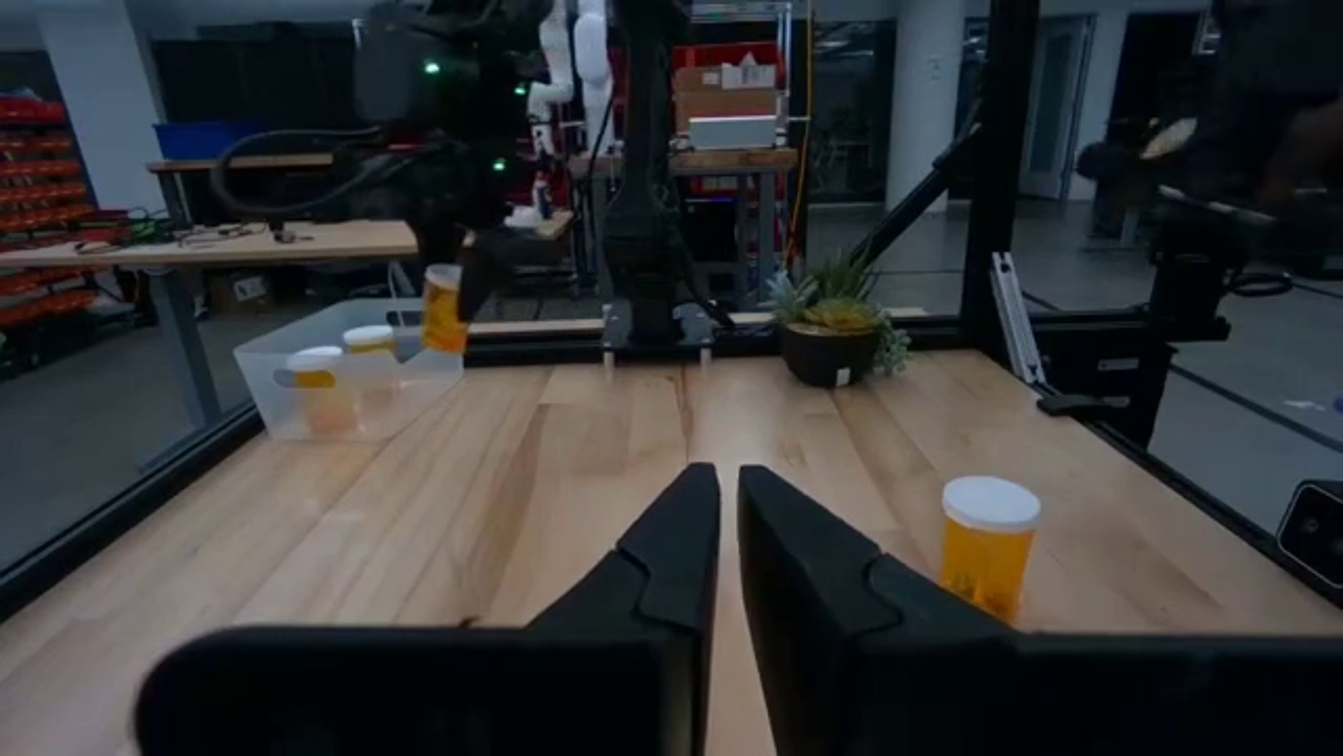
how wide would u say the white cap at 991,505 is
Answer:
0.045 meters or so.
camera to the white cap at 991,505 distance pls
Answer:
It's roughly 0.337 meters from the lens.
